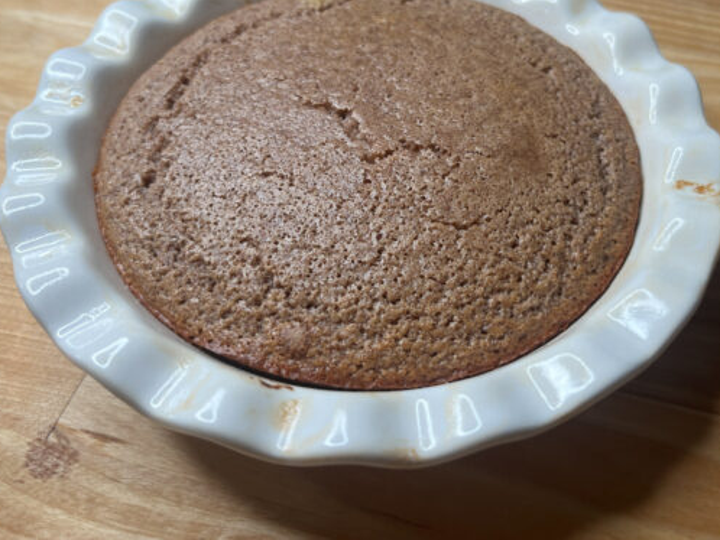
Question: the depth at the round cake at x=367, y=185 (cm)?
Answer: 47.0 centimeters from the camera.

